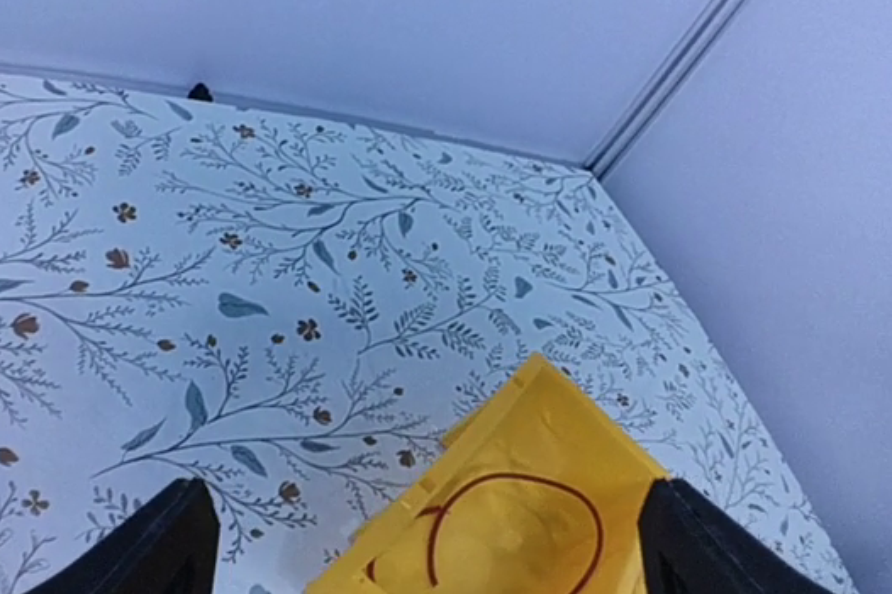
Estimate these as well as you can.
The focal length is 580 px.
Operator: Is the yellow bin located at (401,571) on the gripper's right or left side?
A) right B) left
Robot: B
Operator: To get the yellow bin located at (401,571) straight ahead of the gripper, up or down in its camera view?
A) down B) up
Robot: A
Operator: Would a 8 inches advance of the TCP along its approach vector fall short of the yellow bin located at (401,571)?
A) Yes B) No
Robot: B
